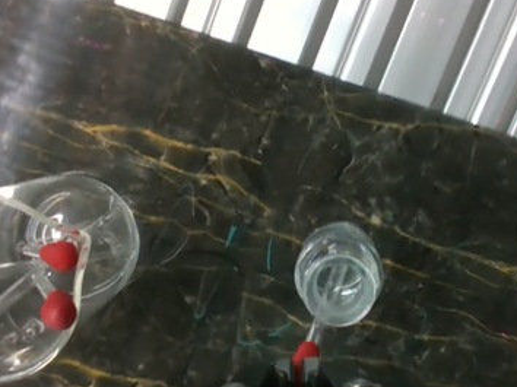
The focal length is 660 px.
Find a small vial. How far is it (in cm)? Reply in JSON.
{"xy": [338, 270], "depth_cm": 31.4}
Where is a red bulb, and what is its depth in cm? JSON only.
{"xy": [59, 310], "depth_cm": 26.6}
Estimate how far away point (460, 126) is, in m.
0.38
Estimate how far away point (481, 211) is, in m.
0.38
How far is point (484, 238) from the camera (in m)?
0.38
